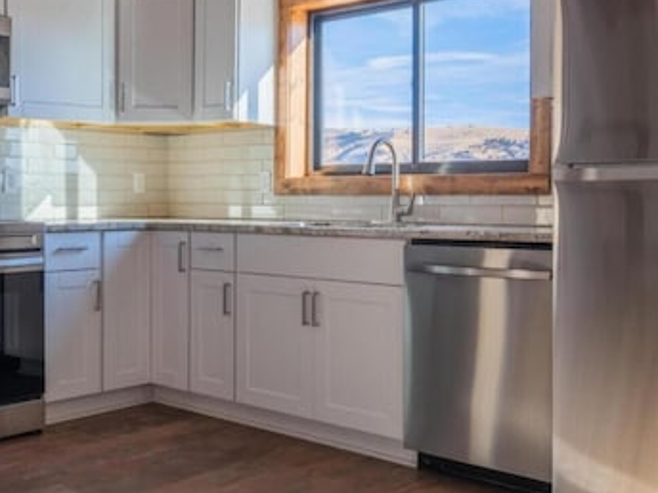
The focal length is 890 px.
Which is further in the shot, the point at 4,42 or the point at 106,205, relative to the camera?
the point at 106,205

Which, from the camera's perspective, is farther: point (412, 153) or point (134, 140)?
point (134, 140)

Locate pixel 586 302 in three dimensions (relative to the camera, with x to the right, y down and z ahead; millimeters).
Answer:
(735, 160, 2610)

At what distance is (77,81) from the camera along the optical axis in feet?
13.5

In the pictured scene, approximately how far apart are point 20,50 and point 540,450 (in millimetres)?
2717

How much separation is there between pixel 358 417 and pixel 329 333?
1.09 feet

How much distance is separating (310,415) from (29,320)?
1219 millimetres

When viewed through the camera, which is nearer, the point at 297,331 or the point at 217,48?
the point at 297,331

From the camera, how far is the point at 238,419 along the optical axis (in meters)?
3.90

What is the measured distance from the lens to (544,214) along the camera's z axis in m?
3.52

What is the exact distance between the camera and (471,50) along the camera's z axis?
384cm

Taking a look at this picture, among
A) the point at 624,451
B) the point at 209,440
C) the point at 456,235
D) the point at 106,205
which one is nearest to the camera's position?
the point at 624,451

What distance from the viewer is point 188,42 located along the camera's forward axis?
14.1 feet

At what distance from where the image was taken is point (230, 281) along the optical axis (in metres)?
3.81

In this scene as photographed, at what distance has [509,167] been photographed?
12.2ft

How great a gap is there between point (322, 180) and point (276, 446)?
1316mm

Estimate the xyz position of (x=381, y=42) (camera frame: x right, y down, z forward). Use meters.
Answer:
(0.25, -0.96, 4.17)

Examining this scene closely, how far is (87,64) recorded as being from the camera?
413cm

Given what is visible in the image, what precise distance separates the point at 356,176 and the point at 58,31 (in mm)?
1532

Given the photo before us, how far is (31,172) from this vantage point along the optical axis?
426 centimetres

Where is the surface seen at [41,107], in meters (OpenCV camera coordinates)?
(-1.31, -0.63, 3.96)

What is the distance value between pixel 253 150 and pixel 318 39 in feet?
2.12

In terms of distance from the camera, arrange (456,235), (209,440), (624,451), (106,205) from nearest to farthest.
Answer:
(624,451) < (456,235) < (209,440) < (106,205)
